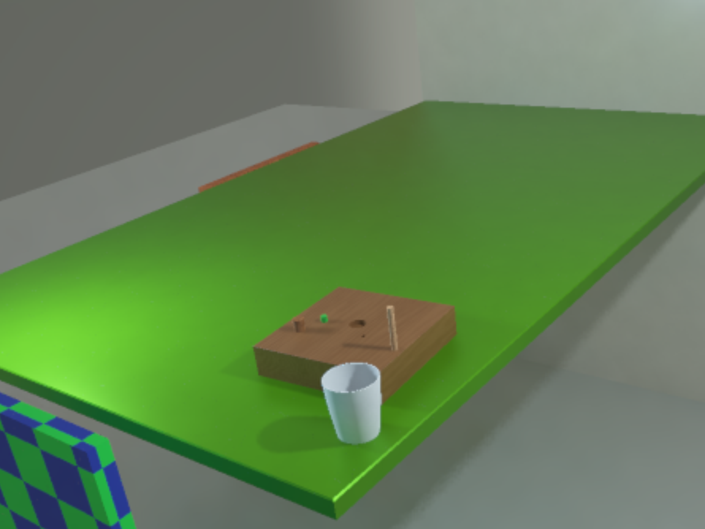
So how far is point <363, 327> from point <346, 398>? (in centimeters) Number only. 22.7
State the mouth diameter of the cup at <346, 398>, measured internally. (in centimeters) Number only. 6.7
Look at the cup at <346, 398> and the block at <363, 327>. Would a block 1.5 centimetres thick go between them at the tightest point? Yes
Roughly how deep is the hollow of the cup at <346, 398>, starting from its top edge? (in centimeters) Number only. 7.3
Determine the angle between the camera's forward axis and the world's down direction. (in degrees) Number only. 68
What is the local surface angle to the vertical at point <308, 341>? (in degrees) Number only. 90
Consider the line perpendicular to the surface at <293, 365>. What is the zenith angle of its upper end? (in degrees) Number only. 89
